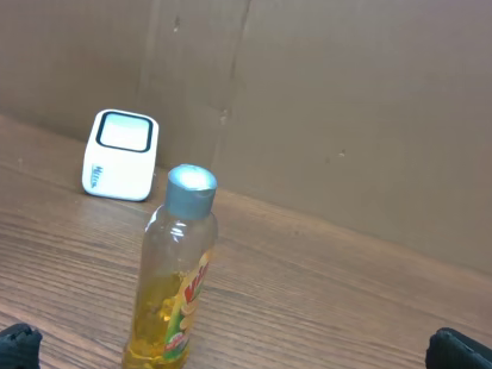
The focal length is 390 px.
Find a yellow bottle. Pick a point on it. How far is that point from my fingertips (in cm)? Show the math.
Where the fingertips would meet: at (242, 346), depth ≈ 9.5 cm
Yellow bottle: at (181, 229), depth ≈ 24.0 cm
Ahead = object depth - fingertip depth = 24.0 - 9.5 = 14.5 cm
Right of the fingertips ≈ -3.8 cm
Down from the fingertips ≈ -1.9 cm
Total distance = √(ahead² + right² + down²) = √(14.5² + (-3.8)² + (-1.9)²) = 15.1 cm
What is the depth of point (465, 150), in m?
0.55
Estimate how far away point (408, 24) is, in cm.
50.9
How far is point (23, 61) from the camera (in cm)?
65.5
